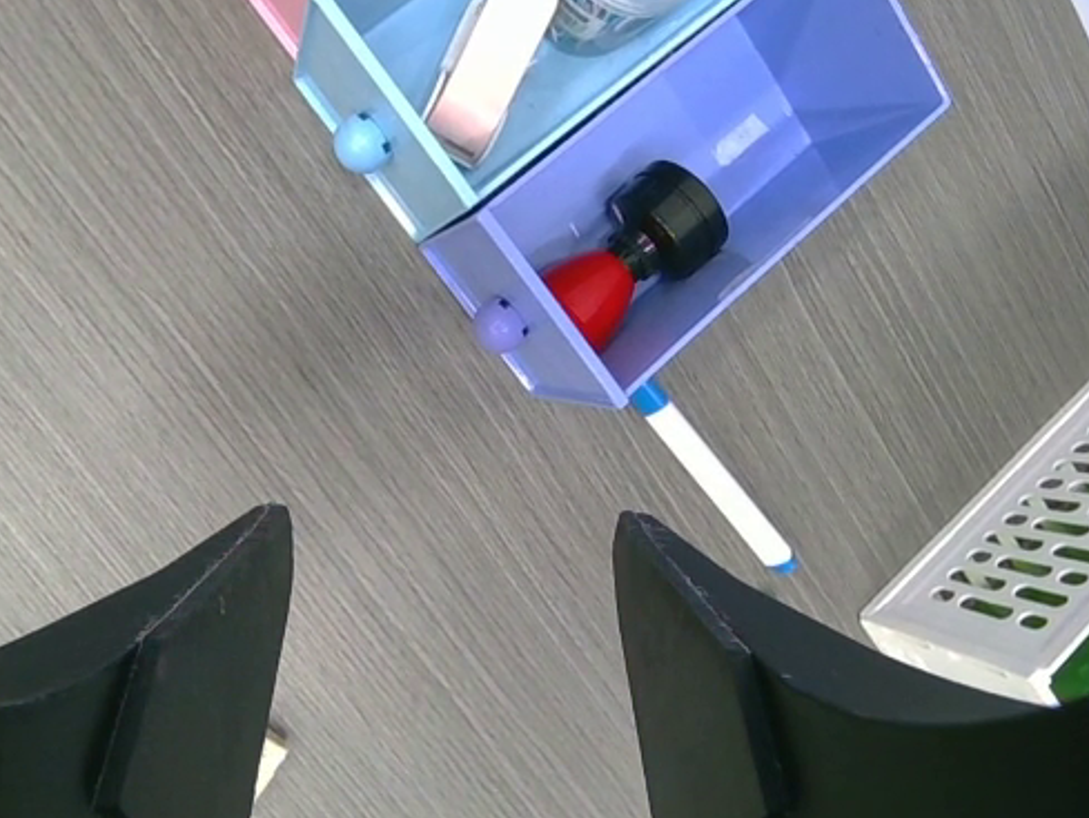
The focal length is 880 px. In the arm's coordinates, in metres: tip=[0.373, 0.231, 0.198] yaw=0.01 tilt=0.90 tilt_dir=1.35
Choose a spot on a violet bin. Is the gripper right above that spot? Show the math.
Violet bin: at (854, 81)
Where the gripper would land: (325, 471)
Error right in the image ≈ 0.191 m
Error up in the image ≈ 0.147 m
Image right, in the arm's axes = (cos(yaw), sin(yaw)) = (cos(0.01), sin(0.01)) = (1.000, 0.010)
Image up, in the arm's axes = (-sin(yaw), cos(yaw)) = (-0.010, 1.000)
Move = error right × image right + error up × image up = 0.191 × (1.000, 0.010) + 0.147 × (-0.010, 1.000) = (0.190, 0.149) m
Target = tip + move = (0.373, 0.231) + (0.190, 0.149) = (0.563, 0.380) m
Length of the move = √(0.190² + 0.149²) = 0.241 m
Lined up (within 0.02 m)? 0.241 ≥ 0.02, so no
